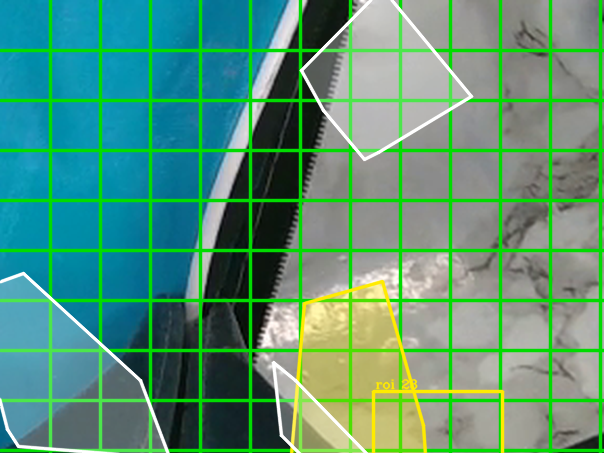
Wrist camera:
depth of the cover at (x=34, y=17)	0.156 m
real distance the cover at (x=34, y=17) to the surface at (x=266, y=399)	0.098 m
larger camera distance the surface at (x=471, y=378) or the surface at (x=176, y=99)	the surface at (x=471, y=378)
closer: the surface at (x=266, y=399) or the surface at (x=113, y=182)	the surface at (x=266, y=399)
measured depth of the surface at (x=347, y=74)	0.234 m
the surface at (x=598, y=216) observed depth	0.261 m
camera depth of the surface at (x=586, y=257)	0.260 m
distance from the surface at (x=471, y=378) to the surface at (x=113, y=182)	0.141 m
